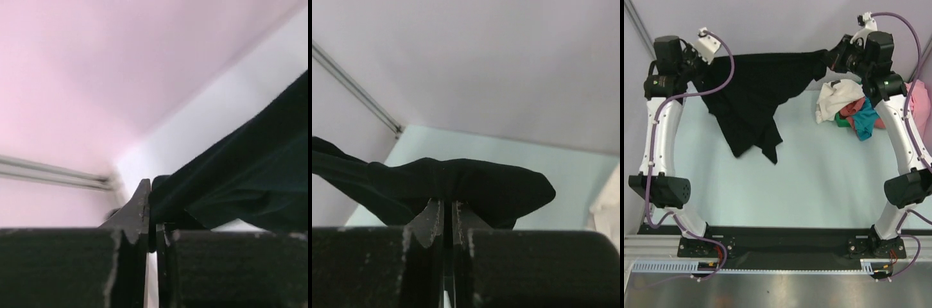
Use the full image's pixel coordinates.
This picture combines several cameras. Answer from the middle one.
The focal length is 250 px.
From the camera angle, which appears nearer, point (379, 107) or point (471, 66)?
point (471, 66)

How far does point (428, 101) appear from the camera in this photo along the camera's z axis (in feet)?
2.307

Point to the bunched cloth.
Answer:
[454, 179]

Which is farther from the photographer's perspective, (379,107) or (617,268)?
(379,107)

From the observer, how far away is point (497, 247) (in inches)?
1.76

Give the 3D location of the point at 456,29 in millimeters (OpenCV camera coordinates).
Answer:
(-18, -213, 427)

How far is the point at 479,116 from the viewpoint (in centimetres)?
66.3

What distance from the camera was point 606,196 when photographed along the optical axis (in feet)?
1.394

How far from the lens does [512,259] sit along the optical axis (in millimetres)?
43

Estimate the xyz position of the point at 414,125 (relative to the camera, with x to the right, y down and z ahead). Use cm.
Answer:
(-18.5, -10.2, 88.6)

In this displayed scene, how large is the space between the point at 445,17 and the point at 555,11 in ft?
0.581

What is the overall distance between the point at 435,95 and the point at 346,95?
332mm

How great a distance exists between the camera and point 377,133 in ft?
3.002

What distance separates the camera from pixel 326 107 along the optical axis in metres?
0.740

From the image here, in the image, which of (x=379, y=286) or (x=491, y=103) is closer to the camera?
(x=379, y=286)

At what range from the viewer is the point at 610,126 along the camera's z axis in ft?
1.610

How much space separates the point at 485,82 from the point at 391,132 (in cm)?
55.7

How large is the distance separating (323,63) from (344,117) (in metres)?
0.173
